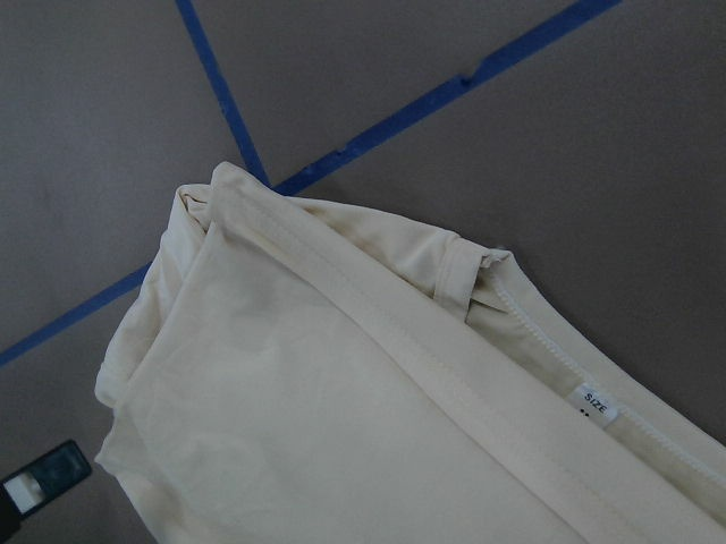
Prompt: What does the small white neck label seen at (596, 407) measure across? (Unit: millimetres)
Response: 13

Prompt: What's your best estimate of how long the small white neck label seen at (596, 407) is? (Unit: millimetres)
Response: 21

